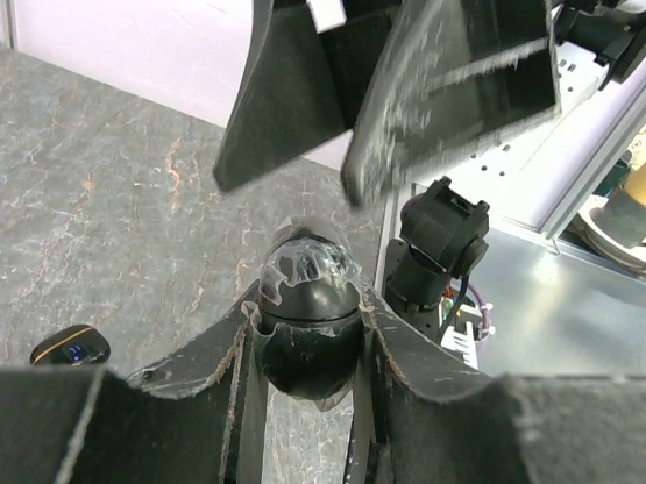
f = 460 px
> Determine whether the surface at 519,297 is located at a distance greater than 43 cm from the camera.
yes
> Tell me whether the surface at 291,455 is closer to the camera than the black oval charging case seen at 309,314.
no
> What's the distance to the surface at 553,55 from the camera position (centimetres)? Number only.
14.2
